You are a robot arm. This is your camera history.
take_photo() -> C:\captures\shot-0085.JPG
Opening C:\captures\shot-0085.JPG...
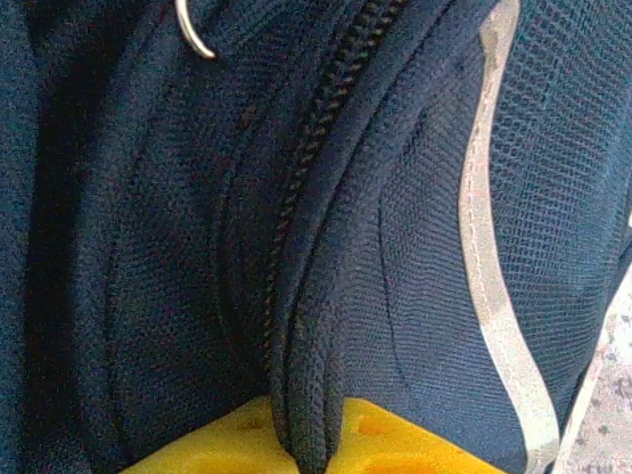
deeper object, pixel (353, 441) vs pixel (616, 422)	pixel (616, 422)
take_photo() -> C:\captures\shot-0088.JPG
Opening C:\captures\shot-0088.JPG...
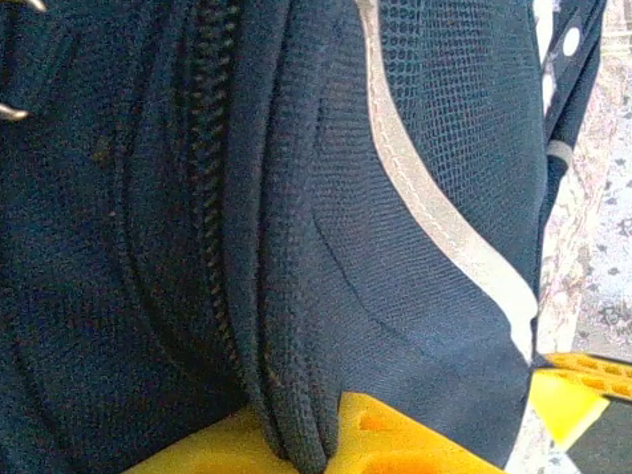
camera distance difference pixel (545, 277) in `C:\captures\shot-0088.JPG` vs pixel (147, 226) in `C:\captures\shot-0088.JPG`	44.1 cm
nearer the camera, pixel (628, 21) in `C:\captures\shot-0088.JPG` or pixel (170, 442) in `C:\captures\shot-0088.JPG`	pixel (170, 442) in `C:\captures\shot-0088.JPG`
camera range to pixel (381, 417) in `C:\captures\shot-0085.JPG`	8.1 cm
